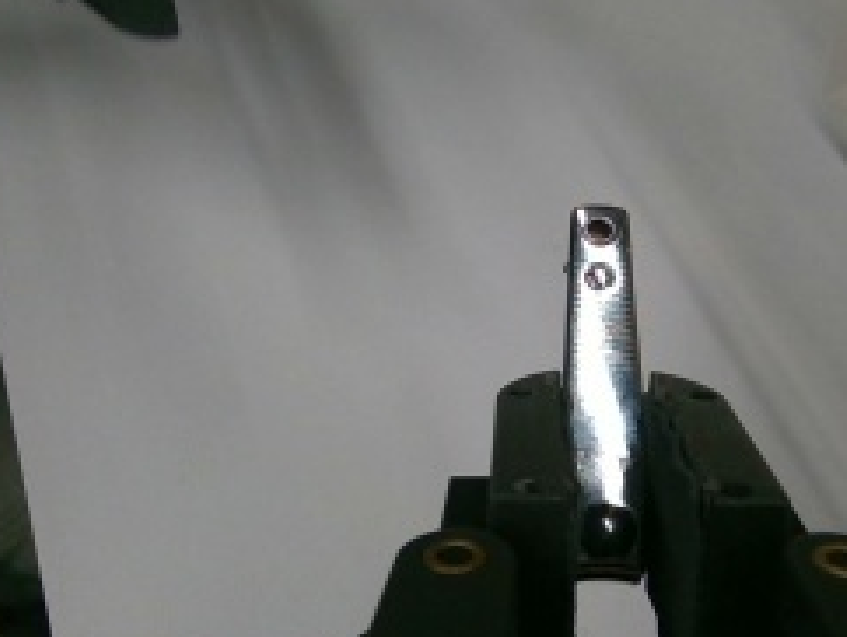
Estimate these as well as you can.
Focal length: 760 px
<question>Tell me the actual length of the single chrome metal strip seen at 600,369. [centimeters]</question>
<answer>Around 4.6 centimeters, longest side.</answer>
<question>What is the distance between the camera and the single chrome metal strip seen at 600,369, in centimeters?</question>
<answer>Somewhere near 9.4 centimeters.</answer>
